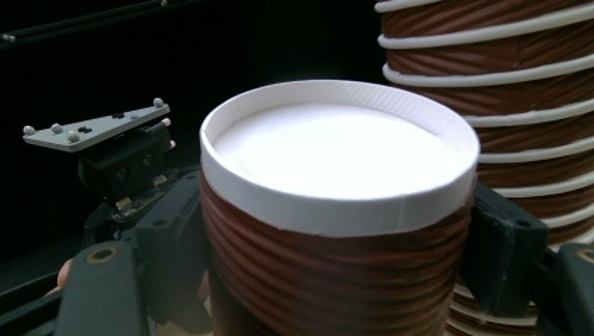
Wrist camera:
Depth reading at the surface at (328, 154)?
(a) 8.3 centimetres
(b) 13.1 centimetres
a
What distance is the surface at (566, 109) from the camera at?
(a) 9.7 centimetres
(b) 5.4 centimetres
a
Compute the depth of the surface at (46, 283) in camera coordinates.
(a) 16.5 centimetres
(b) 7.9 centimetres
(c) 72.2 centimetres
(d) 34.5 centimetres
d
